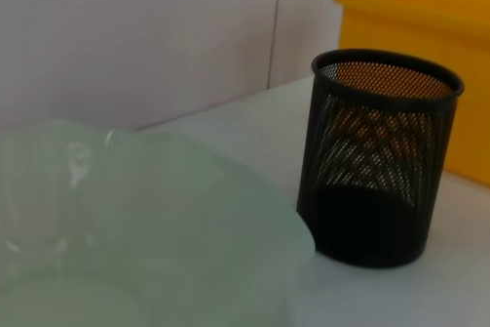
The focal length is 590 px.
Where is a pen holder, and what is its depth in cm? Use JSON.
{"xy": [379, 152], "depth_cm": 30.7}
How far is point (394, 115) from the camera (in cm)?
29.7
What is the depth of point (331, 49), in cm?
64.3
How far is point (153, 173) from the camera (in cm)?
33.3
